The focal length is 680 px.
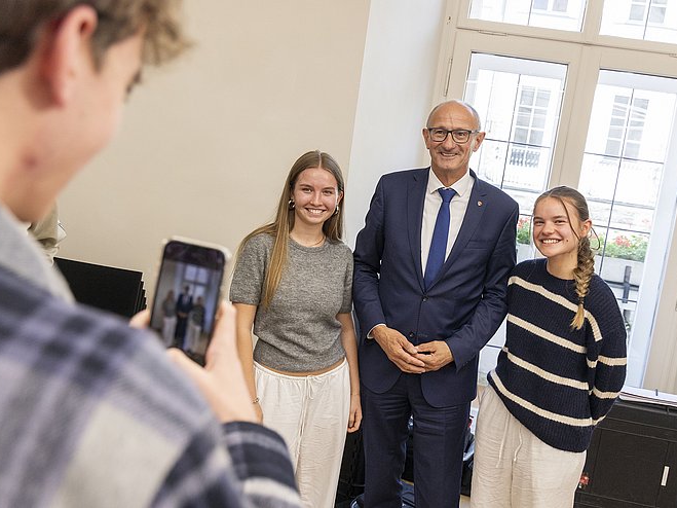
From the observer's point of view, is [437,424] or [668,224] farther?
[668,224]

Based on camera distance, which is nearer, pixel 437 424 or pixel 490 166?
pixel 437 424

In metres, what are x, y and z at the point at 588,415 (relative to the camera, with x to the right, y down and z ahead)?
(0.84, 0.54, 2.29)

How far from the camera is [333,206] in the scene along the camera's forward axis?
7.86 feet

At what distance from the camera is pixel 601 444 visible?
9.50ft

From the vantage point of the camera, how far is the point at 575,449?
7.46 ft

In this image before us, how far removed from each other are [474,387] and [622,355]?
0.58m

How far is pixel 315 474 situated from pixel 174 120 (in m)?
1.68

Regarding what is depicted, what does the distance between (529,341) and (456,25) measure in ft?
6.23

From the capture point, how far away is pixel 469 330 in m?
2.46

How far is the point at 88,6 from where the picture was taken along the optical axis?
456 millimetres

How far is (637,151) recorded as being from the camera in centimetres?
355

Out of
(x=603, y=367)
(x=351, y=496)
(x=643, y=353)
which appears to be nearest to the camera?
(x=603, y=367)

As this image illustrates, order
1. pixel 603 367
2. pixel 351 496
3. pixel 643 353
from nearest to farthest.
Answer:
1. pixel 603 367
2. pixel 351 496
3. pixel 643 353

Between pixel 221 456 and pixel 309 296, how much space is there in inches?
75.6

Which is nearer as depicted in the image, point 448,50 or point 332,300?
point 332,300

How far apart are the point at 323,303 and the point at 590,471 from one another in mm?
1464

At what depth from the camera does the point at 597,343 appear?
2216 mm

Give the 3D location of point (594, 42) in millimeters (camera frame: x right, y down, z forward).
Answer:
(1294, -1068, 3454)

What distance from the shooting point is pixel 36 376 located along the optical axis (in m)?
0.40

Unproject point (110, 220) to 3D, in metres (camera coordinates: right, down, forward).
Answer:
(-1.07, -0.16, 3.20)

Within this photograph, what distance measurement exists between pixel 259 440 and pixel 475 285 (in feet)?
6.64

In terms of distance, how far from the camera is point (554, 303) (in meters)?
2.30
